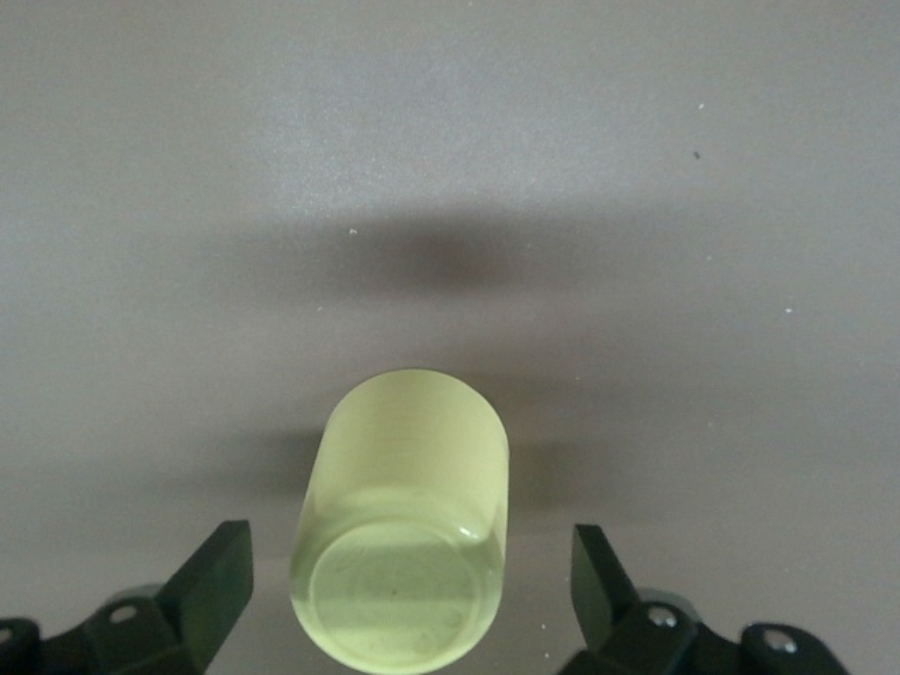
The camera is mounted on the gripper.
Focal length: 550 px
The Euclidean distance from the gripper fingertips to the yellow cup @ (x=407, y=543) is 3.1cm.
